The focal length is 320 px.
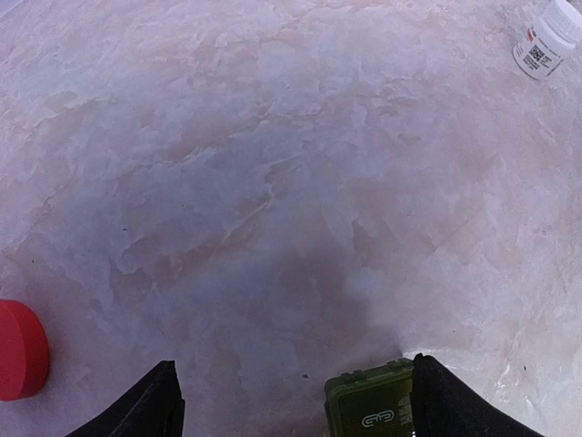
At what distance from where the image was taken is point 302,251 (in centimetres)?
13.3

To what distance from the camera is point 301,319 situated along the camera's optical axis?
125mm

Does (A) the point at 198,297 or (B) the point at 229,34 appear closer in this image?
(A) the point at 198,297

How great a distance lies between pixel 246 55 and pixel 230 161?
66mm

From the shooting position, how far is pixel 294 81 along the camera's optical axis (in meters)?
0.156

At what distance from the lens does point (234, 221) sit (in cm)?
13.6

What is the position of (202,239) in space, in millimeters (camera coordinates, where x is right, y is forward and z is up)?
(-38, 133, -9)

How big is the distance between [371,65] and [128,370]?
0.195 metres

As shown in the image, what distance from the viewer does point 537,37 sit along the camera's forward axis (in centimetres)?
14.1

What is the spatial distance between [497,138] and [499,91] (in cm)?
3.8

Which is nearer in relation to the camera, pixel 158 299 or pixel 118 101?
pixel 158 299

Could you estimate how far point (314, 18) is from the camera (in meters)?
0.170

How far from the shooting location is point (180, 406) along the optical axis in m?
0.093

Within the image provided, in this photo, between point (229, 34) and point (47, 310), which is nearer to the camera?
point (47, 310)

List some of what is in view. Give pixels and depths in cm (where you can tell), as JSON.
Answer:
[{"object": "small white labelled bottle", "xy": [544, 40], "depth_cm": 13.8}, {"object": "red round cap", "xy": [18, 350]}, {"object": "green case", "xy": [367, 411], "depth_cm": 9.2}]

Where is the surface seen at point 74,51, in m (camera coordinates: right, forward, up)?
(-0.151, 0.166, 0.116)

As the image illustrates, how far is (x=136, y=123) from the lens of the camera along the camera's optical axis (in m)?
0.149

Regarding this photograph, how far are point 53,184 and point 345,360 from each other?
0.169 metres
